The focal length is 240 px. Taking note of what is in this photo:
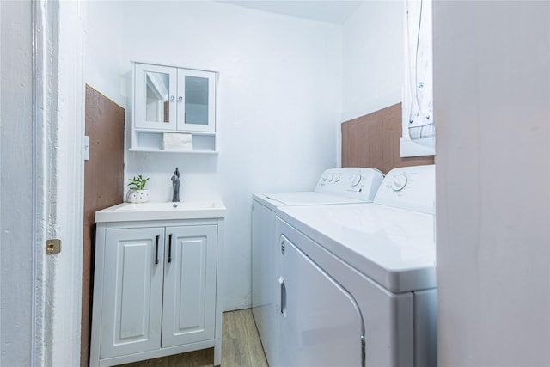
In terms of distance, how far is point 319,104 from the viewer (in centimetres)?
223

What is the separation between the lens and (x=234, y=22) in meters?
2.02

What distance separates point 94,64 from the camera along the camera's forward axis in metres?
1.35

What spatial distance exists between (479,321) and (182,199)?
184 centimetres

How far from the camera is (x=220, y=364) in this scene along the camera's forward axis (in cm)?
147

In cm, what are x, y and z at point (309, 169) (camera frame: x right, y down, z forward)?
(31, -12, 220)

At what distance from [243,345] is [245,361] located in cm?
14

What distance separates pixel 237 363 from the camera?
4.84 feet

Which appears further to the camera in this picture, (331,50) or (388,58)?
(331,50)

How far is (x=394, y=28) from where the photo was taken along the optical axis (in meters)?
1.64

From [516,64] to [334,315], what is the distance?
23.8 inches

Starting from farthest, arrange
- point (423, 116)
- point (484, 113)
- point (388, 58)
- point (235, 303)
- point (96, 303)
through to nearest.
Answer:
point (235, 303) → point (388, 58) → point (96, 303) → point (423, 116) → point (484, 113)

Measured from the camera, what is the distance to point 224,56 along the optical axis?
2002 millimetres

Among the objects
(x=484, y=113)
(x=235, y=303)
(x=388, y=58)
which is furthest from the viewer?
(x=235, y=303)

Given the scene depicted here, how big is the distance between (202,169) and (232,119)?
48 cm

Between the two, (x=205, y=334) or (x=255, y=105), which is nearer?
(x=205, y=334)

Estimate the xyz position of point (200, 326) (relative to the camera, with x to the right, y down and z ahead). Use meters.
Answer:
(-0.44, 0.85, 1.46)

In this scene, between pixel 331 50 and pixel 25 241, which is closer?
pixel 25 241

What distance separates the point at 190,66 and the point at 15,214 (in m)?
1.39

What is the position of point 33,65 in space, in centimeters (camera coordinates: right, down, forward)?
(-81, -39, 82)

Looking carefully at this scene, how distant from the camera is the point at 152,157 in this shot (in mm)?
1834

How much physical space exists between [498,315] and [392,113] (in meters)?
1.52

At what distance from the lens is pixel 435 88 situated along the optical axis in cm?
42
